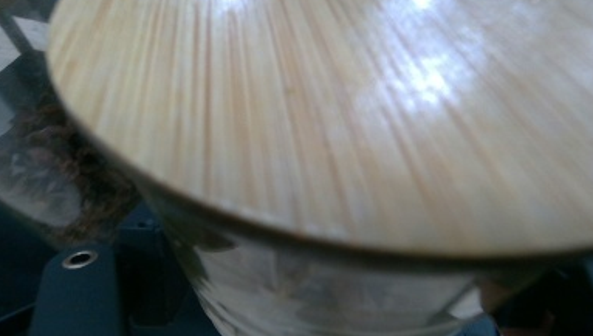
ok so point [101, 181] and point [16, 281], which one is further away from the camera in this shot
1. point [101, 181]
2. point [16, 281]
2
I'm wondering how far point [22, 225] is from point [101, 181].
1. 9.5 cm
2. 5.1 cm
1
When you look at this photo, can you tell me which of the two, point [161, 296] or point [22, 225], is positioned farther away from the camera that took it?
1. point [22, 225]
2. point [161, 296]
1
I'd like the distance from the camera to point [61, 185].
1. 6.7 cm
2. 29.3 cm
3. 61.3 cm
4. 14.0 cm
4
